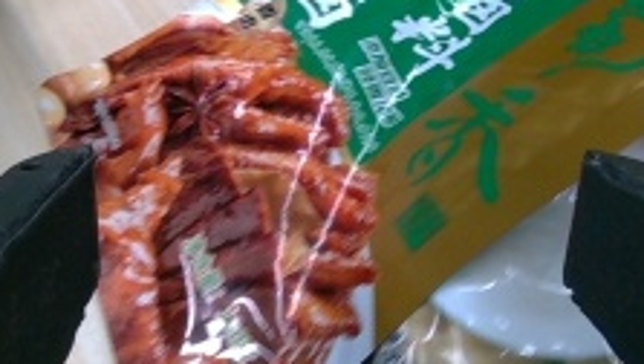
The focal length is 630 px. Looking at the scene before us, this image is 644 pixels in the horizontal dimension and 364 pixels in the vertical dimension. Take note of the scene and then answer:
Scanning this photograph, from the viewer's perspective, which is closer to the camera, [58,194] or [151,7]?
[58,194]

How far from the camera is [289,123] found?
21.4cm

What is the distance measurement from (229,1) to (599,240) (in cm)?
18.9

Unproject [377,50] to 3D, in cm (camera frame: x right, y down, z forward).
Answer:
(1.9, -4.7, 22.6)

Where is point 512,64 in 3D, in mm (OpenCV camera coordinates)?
(60, -37, 201)

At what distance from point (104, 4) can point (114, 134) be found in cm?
7.5

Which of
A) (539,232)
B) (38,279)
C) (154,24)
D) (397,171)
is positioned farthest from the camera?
(154,24)

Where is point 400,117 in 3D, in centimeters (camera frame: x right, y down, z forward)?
(2.6, -2.2, 21.6)

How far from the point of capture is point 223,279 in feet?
0.63

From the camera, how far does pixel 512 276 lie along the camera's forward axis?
168 millimetres

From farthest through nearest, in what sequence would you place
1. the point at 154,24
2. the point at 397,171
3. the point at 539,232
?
the point at 154,24, the point at 397,171, the point at 539,232

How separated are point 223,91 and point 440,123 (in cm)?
7.8

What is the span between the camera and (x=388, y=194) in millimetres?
196

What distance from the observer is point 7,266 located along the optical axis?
0.07 metres

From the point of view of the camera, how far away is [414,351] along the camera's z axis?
0.539 ft

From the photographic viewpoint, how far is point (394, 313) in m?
0.17

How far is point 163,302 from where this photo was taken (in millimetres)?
195

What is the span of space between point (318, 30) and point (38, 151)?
0.12 metres

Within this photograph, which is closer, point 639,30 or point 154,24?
point 639,30

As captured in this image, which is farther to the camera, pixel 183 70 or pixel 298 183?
pixel 183 70

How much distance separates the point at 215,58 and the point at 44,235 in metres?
0.17

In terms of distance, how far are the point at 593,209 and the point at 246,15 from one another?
0.18 m

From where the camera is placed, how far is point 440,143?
195 millimetres
